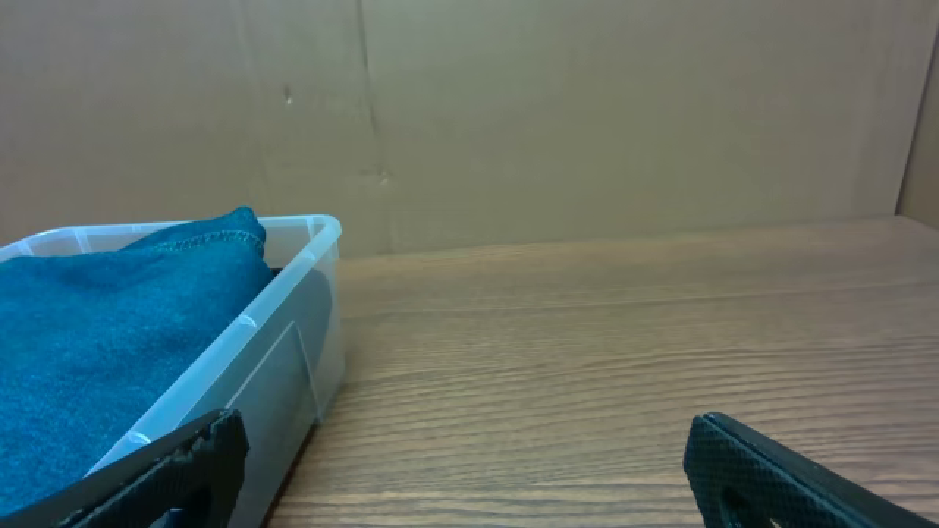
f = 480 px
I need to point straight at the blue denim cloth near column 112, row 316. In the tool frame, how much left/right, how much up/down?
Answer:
19.2 centimeters left; 6.2 centimeters down.
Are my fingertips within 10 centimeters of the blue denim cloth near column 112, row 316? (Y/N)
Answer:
N.
